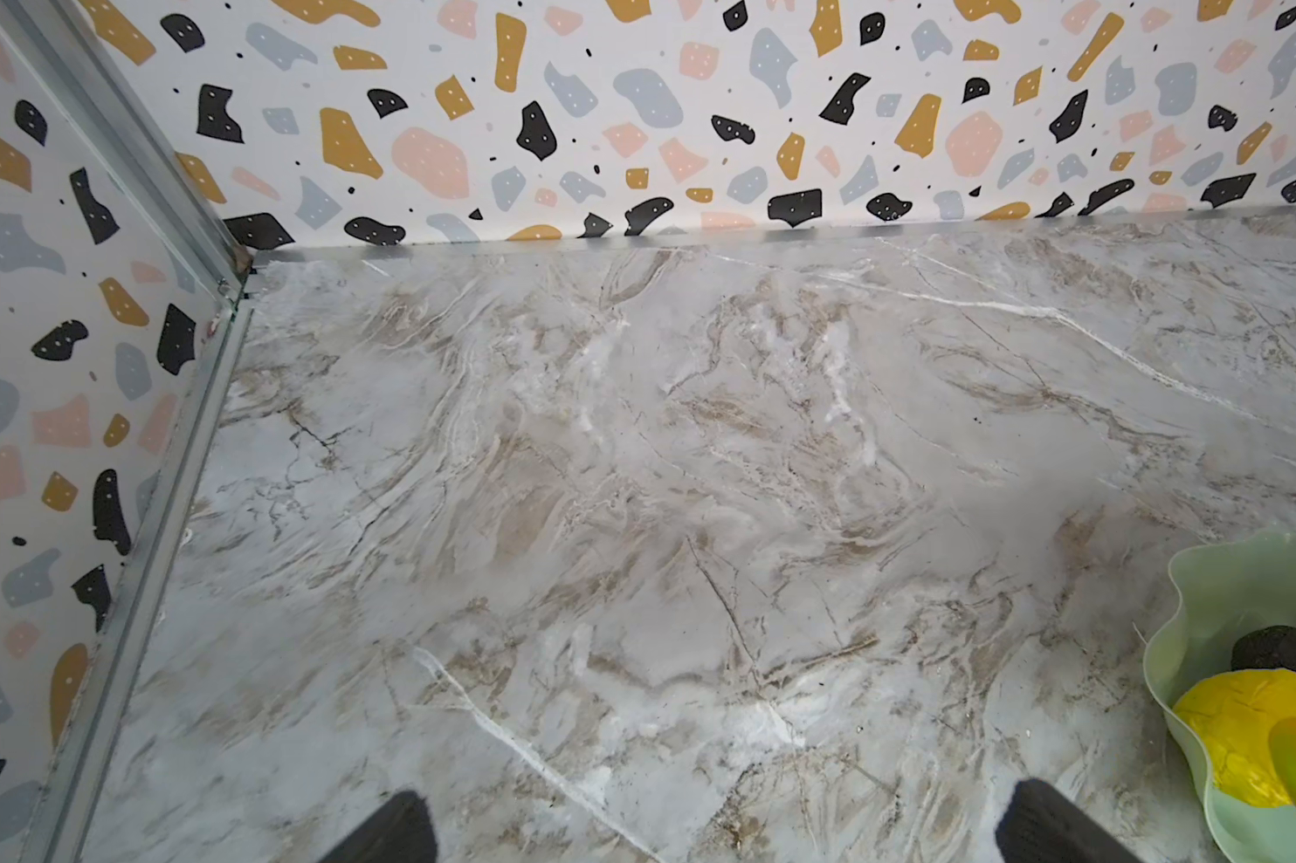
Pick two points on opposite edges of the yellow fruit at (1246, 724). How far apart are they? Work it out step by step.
Physical size ≈ 6.5 cm
Opposite edges: (1218, 788), (1270, 671)
Size in the image = sqrt((1270 - 1218)^2 + (788 - 671)^2) = 128 px
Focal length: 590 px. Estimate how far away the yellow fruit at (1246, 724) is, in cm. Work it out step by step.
Depth = focal length * physical size / size in the image = 590 * 6.5 / 128 = 30.0 cm
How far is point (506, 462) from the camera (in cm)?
42.2
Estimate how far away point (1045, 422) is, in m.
0.474
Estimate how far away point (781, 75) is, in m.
0.491
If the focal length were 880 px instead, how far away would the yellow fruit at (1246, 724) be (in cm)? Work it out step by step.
Depth = focal length * physical size / size in the image = 880 * 6.5 / 128 = 44.7 cm
